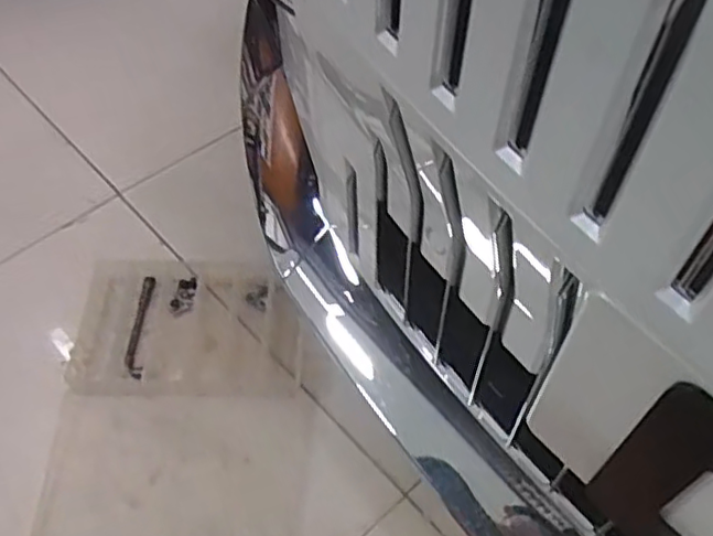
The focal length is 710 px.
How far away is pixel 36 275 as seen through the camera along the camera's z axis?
3.223 ft

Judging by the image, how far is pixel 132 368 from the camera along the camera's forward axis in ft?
2.871

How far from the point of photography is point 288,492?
0.808m

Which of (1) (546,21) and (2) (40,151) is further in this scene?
(2) (40,151)

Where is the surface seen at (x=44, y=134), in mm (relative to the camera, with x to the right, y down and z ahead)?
(-498, -214, 1187)

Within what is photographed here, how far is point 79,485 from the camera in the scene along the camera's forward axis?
0.831 meters

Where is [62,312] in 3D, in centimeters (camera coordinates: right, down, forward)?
(-37.6, 5.8, 94.3)

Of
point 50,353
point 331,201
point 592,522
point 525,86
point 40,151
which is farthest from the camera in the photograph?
point 40,151

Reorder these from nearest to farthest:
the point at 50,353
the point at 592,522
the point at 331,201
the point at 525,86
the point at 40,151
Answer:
the point at 525,86 < the point at 592,522 < the point at 331,201 < the point at 50,353 < the point at 40,151

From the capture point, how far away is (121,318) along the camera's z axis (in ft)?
3.003

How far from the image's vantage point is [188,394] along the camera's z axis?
0.868 metres

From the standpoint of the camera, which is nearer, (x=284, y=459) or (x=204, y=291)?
(x=284, y=459)

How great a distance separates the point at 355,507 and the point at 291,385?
16.6 centimetres

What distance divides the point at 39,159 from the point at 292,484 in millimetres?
755

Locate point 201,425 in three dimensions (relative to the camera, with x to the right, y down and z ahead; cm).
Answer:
(-18.1, 18.4, 84.6)

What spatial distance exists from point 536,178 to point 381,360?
1.816 feet

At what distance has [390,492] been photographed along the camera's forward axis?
0.800 m

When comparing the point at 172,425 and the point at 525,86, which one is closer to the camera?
the point at 525,86

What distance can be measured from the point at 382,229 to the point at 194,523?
17.80 inches

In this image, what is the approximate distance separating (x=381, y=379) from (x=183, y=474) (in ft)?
0.815

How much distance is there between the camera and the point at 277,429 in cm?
84.5

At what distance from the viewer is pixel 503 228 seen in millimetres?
321

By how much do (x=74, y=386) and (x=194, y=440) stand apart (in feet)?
0.567
